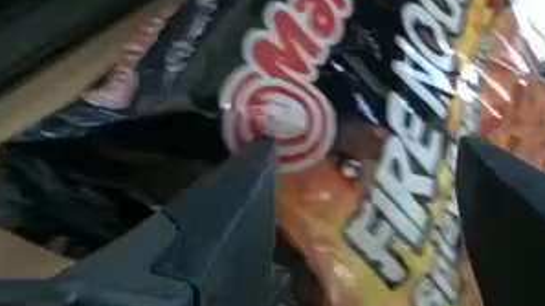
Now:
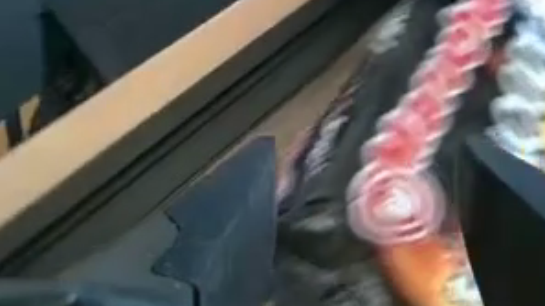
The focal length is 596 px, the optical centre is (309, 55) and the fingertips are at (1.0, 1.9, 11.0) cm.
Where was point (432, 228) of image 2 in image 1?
[318, 155]
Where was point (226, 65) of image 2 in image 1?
out of view
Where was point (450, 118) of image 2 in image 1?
[347, 19]
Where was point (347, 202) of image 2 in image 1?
[221, 106]
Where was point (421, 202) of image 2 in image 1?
[308, 119]
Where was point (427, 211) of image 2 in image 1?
[314, 132]
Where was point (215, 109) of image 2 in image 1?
out of view
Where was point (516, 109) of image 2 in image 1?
[429, 20]
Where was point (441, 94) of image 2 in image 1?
out of view
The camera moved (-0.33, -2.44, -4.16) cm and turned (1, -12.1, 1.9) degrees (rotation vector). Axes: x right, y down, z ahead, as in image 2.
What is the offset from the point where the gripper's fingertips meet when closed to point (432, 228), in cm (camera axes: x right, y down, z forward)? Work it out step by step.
In image 1: (318, 155)
Lens distortion: small
Corrected for the turn = (318, 155) rotated by (-1, 12.1, -1.9) degrees = (450, 166)
Parallax in y = 166 - 228 = -62 px
Pixels from centre = 166 - 55 = 111 px
Depth = (focal length * move down - pixels from centre * move ahead) / parallax = (596 * (-2.44) - 111 * (-4.16)) / (-62) = (-1454.24 - (-461.76)) / (-62) = -992.48 / (-62) = 16.0 cm
Right of the camera = (x - centre x) * depth / focal length = (432 - 309) * 16.0 / 596 = 3.3 cm
Down from the camera = (y - centre y) * depth / focal length = (228 - 55) * 16.0 / 596 = 4.6 cm
From the fingertips = (right, down, depth) - fingertips = (3.3, 4.6, 16.0) - (1.0, 1.9, 11.0) = (2.3, 2.7, 5.0) cm
Between the fingers? no
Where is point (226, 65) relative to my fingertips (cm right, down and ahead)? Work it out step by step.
In image 1: out of view, so can't triangulate
Depth ~ 17.6 cm
Right of the camera = (x - centre x) * depth / focal length = (226 - 309) * 17.6 / 596 = -2.5 cm
Down from the camera = (y - centre y) * depth / focal length = (65 - 55) * 17.6 / 596 = 0.3 cm
From the fingertips = (right, down, depth) - fingertips = (-2.5, 0.3, 17.6) - (1.0, 1.9, 11.0) = (-3.5, -1.6, 6.6) cm
Between the fingers? no
